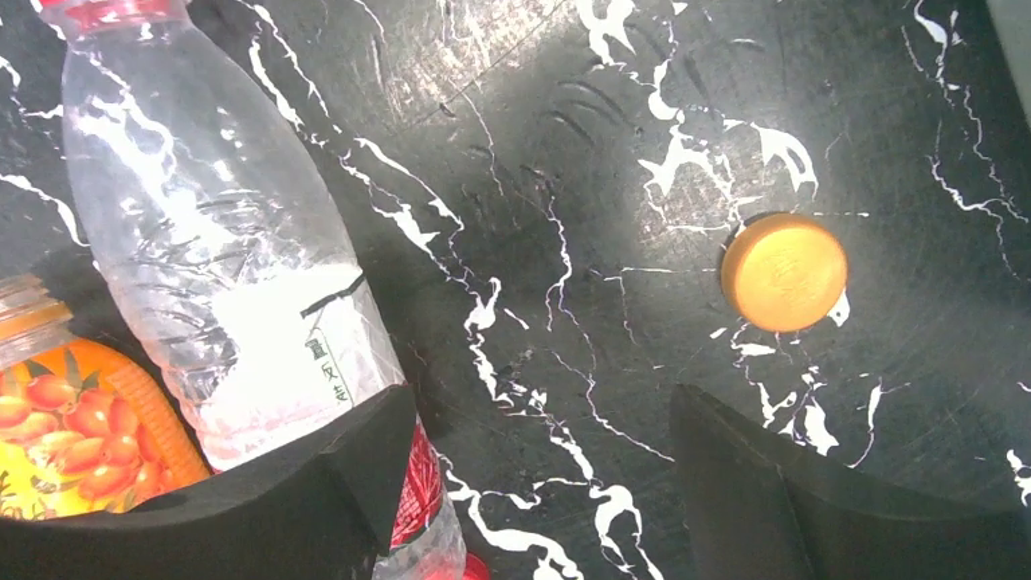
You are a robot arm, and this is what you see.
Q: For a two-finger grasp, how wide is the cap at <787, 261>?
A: 4.0 cm or so.
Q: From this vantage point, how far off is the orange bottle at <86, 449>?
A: The orange bottle at <86, 449> sits about 17.3 cm away.
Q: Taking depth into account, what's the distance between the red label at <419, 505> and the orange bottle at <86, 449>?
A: They're about 10.0 cm apart.
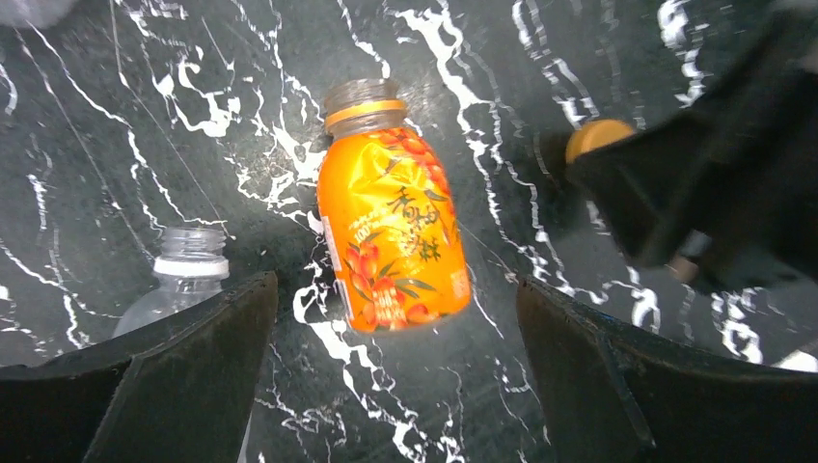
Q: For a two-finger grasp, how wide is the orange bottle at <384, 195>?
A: 5.9 cm or so.
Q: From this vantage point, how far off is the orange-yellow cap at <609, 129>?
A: The orange-yellow cap at <609, 129> sits about 22.6 cm away.
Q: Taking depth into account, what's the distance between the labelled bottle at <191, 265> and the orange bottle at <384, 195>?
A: They're about 9.0 cm apart.
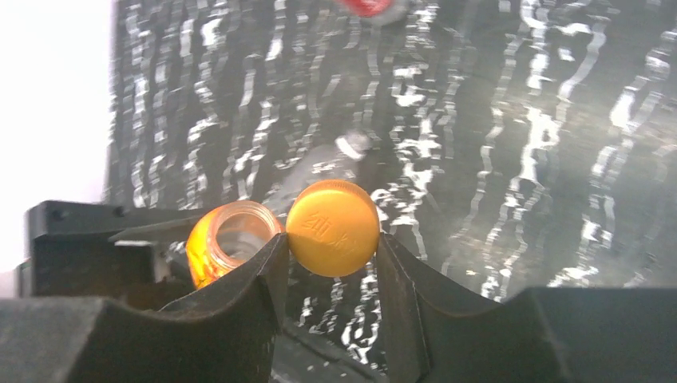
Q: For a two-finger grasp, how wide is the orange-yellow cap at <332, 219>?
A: 3.7 cm or so.
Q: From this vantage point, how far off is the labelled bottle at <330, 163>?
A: The labelled bottle at <330, 163> sits about 37.2 cm away.
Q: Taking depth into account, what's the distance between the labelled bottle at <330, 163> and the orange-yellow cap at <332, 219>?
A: They're about 23.9 cm apart.
